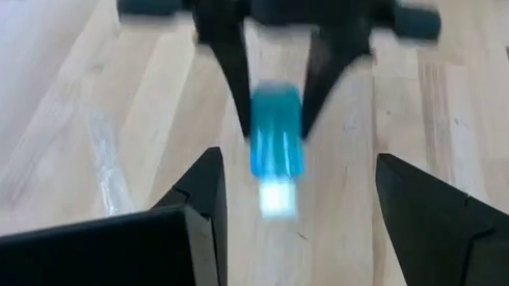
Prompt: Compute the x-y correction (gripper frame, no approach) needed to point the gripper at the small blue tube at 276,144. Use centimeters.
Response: Left by 2 centimeters and down by 4 centimeters

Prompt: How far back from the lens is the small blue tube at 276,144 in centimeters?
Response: ~22 centimeters

